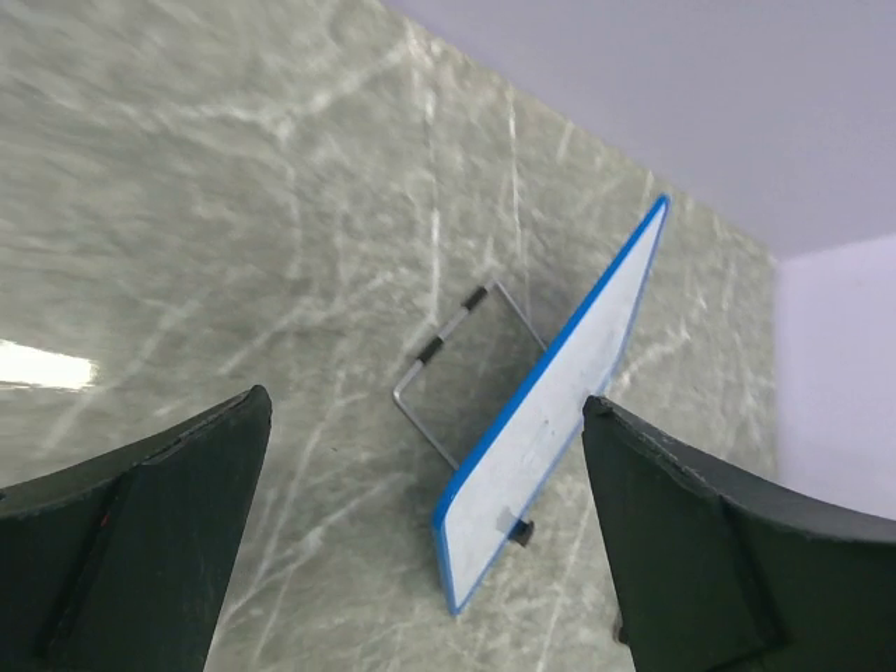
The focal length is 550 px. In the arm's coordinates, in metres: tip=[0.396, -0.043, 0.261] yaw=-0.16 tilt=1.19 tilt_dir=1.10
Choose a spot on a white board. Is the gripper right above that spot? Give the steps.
White board: at (490, 493)
Going straight down, the gripper lands at: (201, 430)
Offset right in the image ≈ 0.139 m
Offset up in the image ≈ -0.035 m
Image right, in the arm's axes = (cos(yaw), sin(yaw)) = (cos(-0.16), sin(-0.16)) = (0.987, -0.159)
Image up, in the arm's axes = (-sin(yaw), cos(yaw)) = (0.159, 0.987)
Move = offset right × image right + offset up × image up = 0.139 × (0.987, -0.159) + (-0.035) × (0.159, 0.987) = (0.132, -0.057) m
New position = tip + move = (0.396, -0.043) + (0.132, -0.057) = (0.528, -0.100) m
Distance to move = √(0.132² + (-0.057)²) = 0.144 m
Lined up (within 0.02 m)? 0.144 ≥ 0.02, so no
